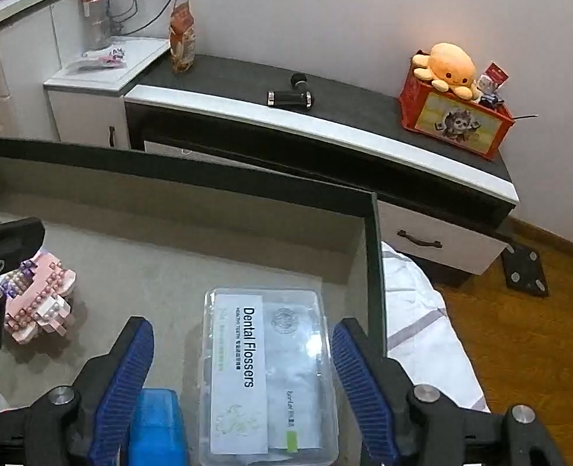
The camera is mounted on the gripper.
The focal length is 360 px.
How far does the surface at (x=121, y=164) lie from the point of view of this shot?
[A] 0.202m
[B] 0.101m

A

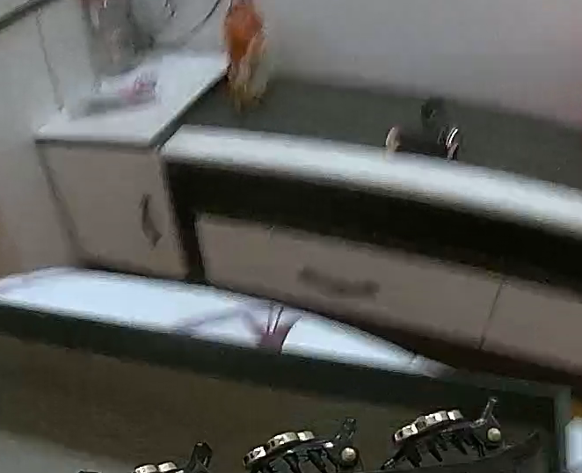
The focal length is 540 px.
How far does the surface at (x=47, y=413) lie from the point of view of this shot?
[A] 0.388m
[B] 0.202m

B

